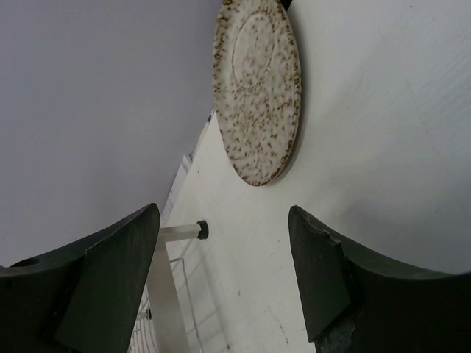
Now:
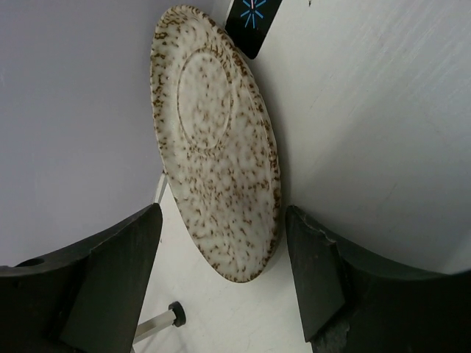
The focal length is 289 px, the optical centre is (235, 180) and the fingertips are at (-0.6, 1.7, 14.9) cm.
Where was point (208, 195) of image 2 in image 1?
[247, 124]
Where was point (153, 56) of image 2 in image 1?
[219, 19]
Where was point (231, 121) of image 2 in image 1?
[271, 61]
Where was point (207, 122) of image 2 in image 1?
[253, 66]
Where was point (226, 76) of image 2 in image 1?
[271, 27]
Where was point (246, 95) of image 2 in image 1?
[283, 39]
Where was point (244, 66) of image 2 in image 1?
[284, 13]
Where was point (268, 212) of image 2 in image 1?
[289, 123]
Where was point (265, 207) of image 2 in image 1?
[287, 120]
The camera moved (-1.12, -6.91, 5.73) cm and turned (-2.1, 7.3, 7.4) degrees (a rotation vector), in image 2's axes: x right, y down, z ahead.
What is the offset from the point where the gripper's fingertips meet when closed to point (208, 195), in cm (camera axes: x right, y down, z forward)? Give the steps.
Same point in image 1: (247, 124)
Lens distortion: small
Corrected for the turn = (247, 124) rotated by (2.1, -7.3, -7.4) degrees = (202, 114)
Parallax in y = 114 − 195 = -81 px
Pixels from centre = 114 − 180 = -66 px
Depth = (focal length × move down − pixels from centre × move ahead) ÷ parallax = (289 × (-6.91) − (-66) × 5.73) ÷ (-81) = (-1996.99 − (-378.18)) ÷ (-81) = -1618.81 ÷ (-81) = 20.0 cm
Right of the camera = (x − centre x) × depth ÷ focal length = (208 − 235) × 20.0 ÷ 289 = -1.9 cm
Down from the camera = (y − centre y) × depth ÷ focal length = (195 − 180) × 20.0 ÷ 289 = 1.0 cm
From the fingertips = (right, down, depth) − fingertips = (-1.9, 1.0, 20.0) − (-0.6, 1.7, 14.9) = (-1.3, -0.7, 5.1) cm
Is that point where the fingertips would close? no
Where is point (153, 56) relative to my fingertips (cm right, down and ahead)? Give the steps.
Same point in image 1: (219, 19)
Lens distortion: small
Corrected for the turn = (219, 19) rotated by (2.1, -7.3, -7.4) degrees = (159, 7)
Parallax in y = 7 − 56 = -49 px
Pixels from centre = 7 − 180 = -173 px
Depth = (focal length × move down − pixels from centre × move ahead) ÷ parallax = (289 × (-6.91) − (-173) × 5.73) ÷ (-49) = (-1996.99 − (-991.29)) ÷ (-49) = -1005.7 ÷ (-49) = 20.5 cm
Right of the camera = (x − centre x) × depth ÷ focal length = (153 − 235) × 20.5 ÷ 289 = -5.8 cm
Down from the camera = (y − centre y) × depth ÷ focal length = (56 − 180) × 20.5 ÷ 289 = -8.8 cm
From the fingertips = (right, down, depth) − fingertips = (-5.8, -8.8, 20.5) − (-0.6, 1.7, 14.9) = (-5.2, -10.5, 5.6) cm
Is that point where the fingertips would close? no
